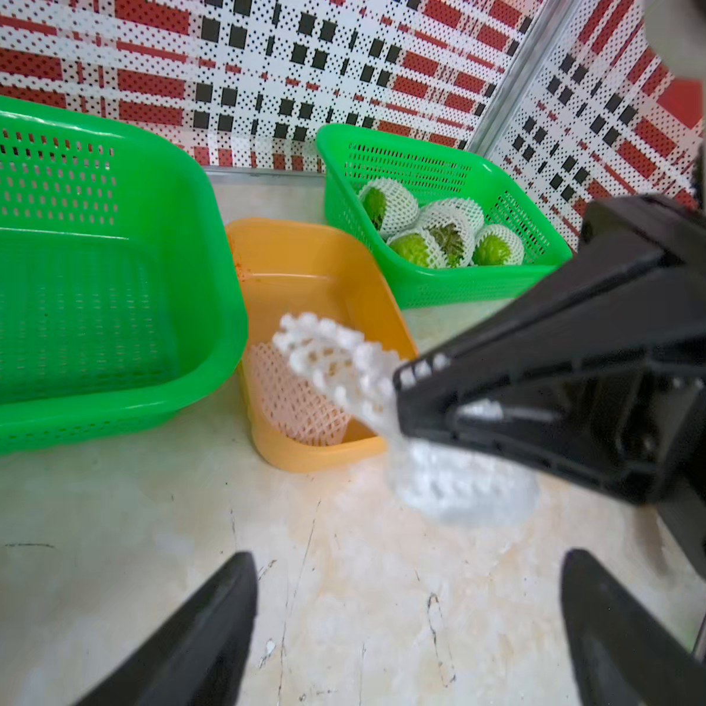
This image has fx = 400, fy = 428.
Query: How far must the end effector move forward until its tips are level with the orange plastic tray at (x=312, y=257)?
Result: 0.384 m
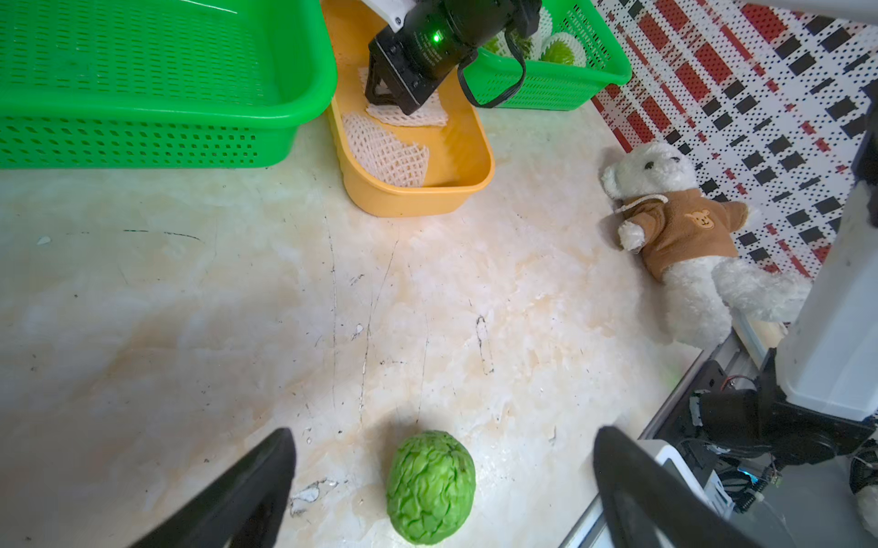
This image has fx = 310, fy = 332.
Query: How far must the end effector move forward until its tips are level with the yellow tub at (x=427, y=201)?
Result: 0.241 m
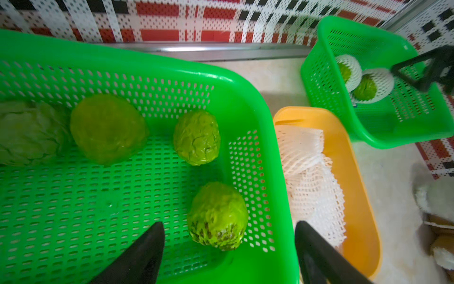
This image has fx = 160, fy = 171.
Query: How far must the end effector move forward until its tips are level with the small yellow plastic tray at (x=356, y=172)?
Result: 0.156 m
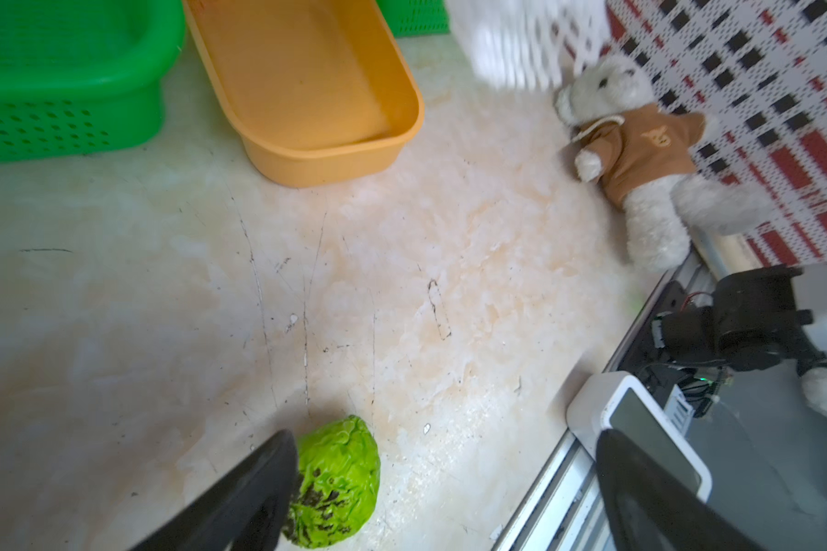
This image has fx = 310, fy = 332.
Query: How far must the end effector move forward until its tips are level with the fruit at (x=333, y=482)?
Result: 0.046 m
